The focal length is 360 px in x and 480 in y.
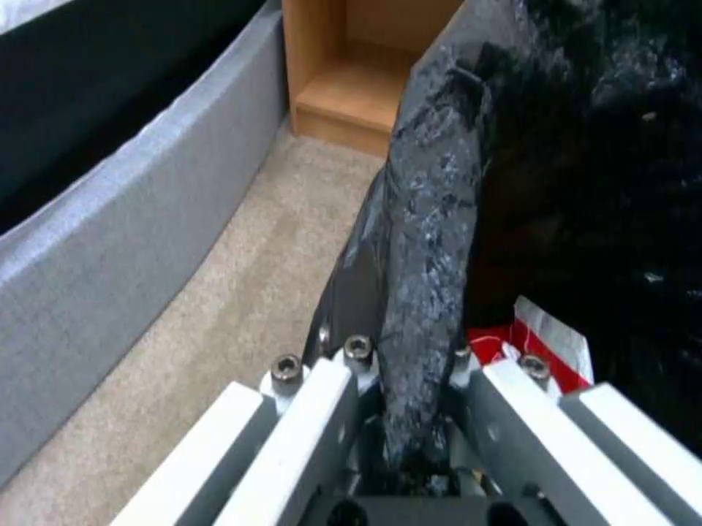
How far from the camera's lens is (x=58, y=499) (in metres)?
0.40

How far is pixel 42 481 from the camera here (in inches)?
16.27

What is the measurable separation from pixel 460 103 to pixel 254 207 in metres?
0.61

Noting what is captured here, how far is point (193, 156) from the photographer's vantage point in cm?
52.8

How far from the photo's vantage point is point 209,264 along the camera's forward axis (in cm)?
59.9

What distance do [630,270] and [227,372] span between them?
457mm

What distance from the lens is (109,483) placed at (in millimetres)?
414

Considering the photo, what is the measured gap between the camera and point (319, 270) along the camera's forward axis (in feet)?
1.96

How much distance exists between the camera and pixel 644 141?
15.2 cm

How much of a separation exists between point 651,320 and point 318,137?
0.68 metres

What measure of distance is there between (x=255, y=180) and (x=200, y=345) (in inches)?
11.76

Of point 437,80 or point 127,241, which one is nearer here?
point 437,80

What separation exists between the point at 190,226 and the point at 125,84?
0.552 feet

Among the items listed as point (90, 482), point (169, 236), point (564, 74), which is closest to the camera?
point (564, 74)

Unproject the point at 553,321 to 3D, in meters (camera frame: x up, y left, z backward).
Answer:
(-0.031, -0.139, -0.240)

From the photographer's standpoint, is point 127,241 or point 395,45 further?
point 395,45

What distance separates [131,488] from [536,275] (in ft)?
1.51

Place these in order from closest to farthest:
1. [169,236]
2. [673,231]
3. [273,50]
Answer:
[673,231] < [169,236] < [273,50]

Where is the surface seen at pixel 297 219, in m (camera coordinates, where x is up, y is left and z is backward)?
(0.058, 0.095, -0.662)

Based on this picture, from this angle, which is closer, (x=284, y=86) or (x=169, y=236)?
(x=169, y=236)

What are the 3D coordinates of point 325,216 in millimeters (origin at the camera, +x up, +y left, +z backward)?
(63, 45, -669)

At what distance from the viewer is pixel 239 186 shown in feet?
2.18

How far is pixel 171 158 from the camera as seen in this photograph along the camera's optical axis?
0.49m
